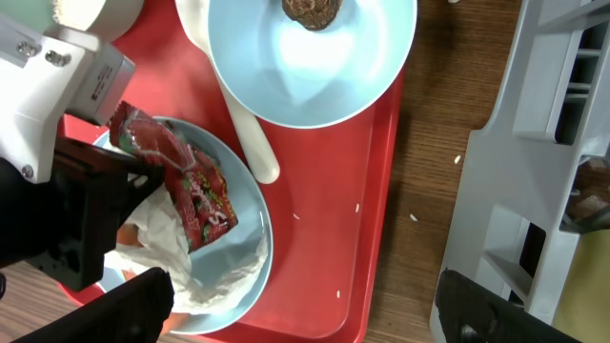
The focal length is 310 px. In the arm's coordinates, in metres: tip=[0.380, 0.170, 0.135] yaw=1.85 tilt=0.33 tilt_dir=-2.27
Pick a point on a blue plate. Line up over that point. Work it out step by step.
Blue plate: pixel (219, 256)
Going straight down, the gripper lands at: (338, 188)
Gap right in the picture ≈ -0.097 m
Gap up in the picture ≈ -0.064 m
Picture right, in the arm's axes = (cos(yaw), sin(yaw)) = (cos(1.85), sin(1.85)) = (-0.276, 0.961)
Picture up, in the arm's axes = (-sin(yaw), cos(yaw)) = (-0.961, -0.276)
Move = gap right × picture right + gap up × picture up = -0.097 × (-0.276, 0.961) + (-0.064) × (-0.961, -0.276) = (0.088, -0.076) m
Target = tip + move = (0.380, 0.170) + (0.088, -0.076) = (0.468, 0.094) m
Distance to move = √(0.088² + (-0.076)²) = 0.116 m
Lined up before moving (within 0.02 m)? 0.116 ≥ 0.02, so no
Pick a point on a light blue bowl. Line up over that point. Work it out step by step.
Light blue bowl: pixel (306, 76)
Going straight down, the gripper lands at: (338, 188)
Gap right in the picture ≈ -0.024 m
Gap up in the picture ≈ 0.081 m
Picture right, in the arm's axes = (cos(yaw), sin(yaw)) = (cos(1.85), sin(1.85)) = (-0.276, 0.961)
Picture up, in the arm's axes = (-sin(yaw), cos(yaw)) = (-0.961, -0.276)
Move = gap right × picture right + gap up × picture up = -0.024 × (-0.276, 0.961) + 0.081 × (-0.961, -0.276) = (-0.071, -0.045) m
Target = tip + move = (0.380, 0.170) + (-0.071, -0.045) = (0.309, 0.125) m
Distance to move = √((-0.071)² + (-0.045)²) = 0.084 m
Lined up before moving (within 0.02 m)? 0.084 ≥ 0.02, so no
